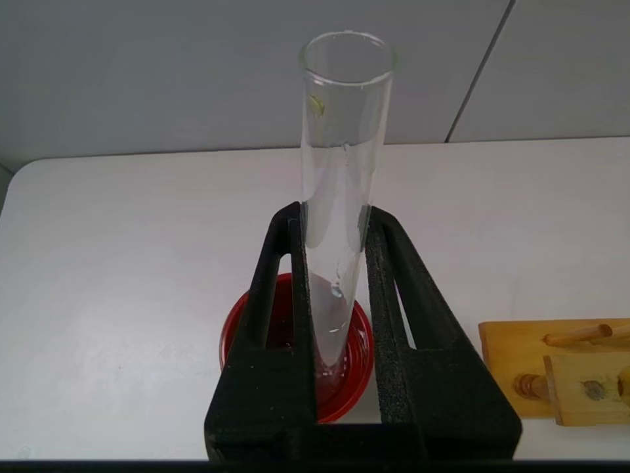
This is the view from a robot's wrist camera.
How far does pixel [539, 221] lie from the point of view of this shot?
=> 35.1 cm
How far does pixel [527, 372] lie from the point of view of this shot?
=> 29.4 cm
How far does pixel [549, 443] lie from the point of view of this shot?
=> 29.0 cm
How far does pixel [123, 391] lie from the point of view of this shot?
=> 30.7 cm
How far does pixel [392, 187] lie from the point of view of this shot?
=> 36.6 cm
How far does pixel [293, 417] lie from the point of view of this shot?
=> 7.0 cm
